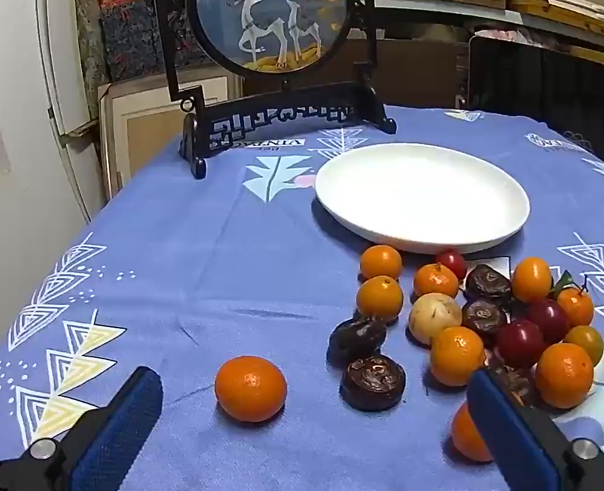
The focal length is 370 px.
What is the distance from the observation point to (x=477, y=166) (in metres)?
0.477

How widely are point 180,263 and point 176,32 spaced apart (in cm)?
39.3

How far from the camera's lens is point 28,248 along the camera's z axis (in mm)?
1131

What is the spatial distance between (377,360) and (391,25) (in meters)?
1.464

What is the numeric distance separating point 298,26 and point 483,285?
0.546 m

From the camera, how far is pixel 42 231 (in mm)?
1199

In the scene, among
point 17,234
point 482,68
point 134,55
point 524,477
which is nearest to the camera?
point 524,477

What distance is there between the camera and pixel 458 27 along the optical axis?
4.103ft

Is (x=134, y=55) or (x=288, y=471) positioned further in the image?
(x=134, y=55)

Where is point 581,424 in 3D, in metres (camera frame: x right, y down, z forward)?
(0.175, 0.109, 0.164)

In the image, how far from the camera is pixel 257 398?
0.207 metres

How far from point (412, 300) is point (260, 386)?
16.1 centimetres

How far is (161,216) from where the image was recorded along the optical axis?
46.9 centimetres

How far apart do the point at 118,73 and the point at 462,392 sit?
1.801 meters

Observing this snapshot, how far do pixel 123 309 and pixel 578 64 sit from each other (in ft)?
5.530

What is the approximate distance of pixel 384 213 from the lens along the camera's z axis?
42.6cm

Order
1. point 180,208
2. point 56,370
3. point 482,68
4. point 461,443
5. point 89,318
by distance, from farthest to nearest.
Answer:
1. point 482,68
2. point 180,208
3. point 89,318
4. point 56,370
5. point 461,443

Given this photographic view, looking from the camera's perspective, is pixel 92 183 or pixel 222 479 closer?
pixel 222 479

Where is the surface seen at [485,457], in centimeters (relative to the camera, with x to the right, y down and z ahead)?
(10.3, 11.8, 16.7)

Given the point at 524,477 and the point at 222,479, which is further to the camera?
the point at 222,479

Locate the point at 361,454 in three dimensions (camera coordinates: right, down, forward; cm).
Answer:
(3.5, 12.3, 19.5)

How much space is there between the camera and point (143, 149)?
1.446 meters

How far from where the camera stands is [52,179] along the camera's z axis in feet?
4.080
